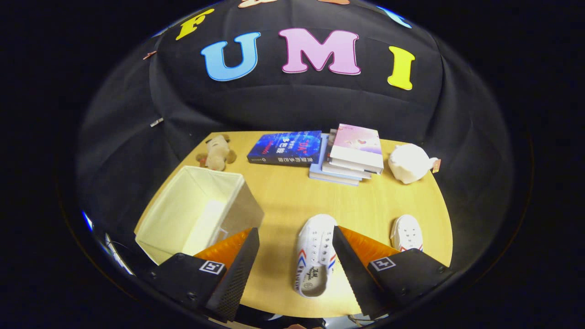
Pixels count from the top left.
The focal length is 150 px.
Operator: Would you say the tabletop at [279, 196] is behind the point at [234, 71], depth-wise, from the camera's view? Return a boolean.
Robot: false
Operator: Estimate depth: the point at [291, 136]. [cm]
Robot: 59.1cm
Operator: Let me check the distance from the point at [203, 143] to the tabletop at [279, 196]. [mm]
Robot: 640mm
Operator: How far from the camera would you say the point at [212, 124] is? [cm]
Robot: 83.1cm
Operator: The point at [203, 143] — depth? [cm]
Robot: 74.3cm
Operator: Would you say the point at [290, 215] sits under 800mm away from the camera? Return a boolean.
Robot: true
